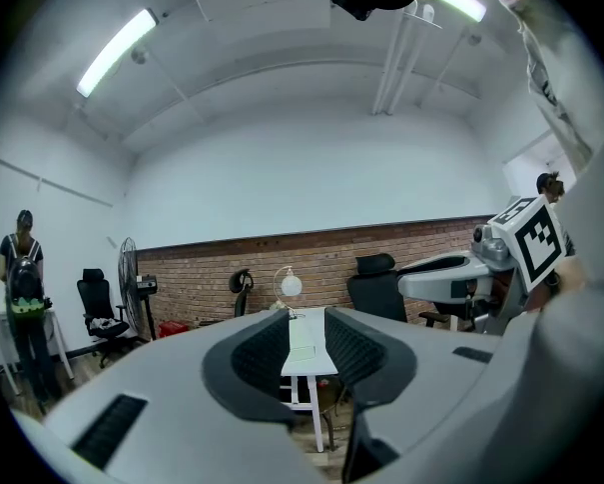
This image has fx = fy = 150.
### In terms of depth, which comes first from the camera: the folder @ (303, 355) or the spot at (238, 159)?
The nearer one is the folder @ (303, 355).

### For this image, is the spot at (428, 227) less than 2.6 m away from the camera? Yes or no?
Yes

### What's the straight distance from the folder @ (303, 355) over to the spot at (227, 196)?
Close to 1.40 m.

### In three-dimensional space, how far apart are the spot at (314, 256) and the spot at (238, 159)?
It's about 1.24 m.

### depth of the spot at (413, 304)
Somewhere near 1.18 m.

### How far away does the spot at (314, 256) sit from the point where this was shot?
1.34 m or so.

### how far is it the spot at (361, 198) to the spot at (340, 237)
My estimate is 0.39 m.

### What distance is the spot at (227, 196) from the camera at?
I'd say 1.33 m.

